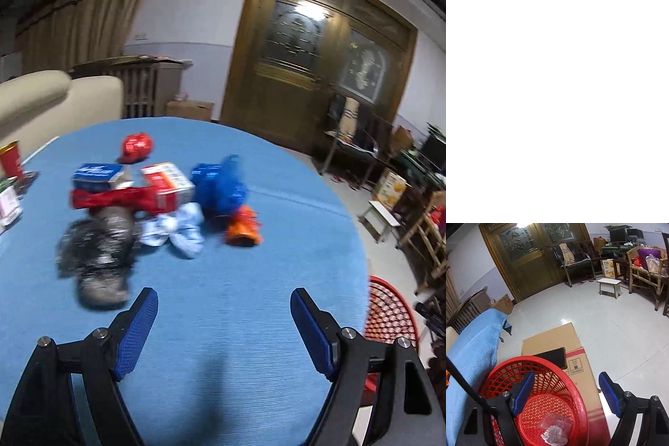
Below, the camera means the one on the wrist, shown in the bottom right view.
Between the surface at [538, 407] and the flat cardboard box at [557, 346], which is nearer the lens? the surface at [538, 407]
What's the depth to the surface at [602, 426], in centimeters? 14.4 centimeters
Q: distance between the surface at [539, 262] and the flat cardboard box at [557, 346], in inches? 93.3 inches
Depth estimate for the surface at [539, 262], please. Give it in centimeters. 196.4 centimeters
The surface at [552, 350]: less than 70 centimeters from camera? yes
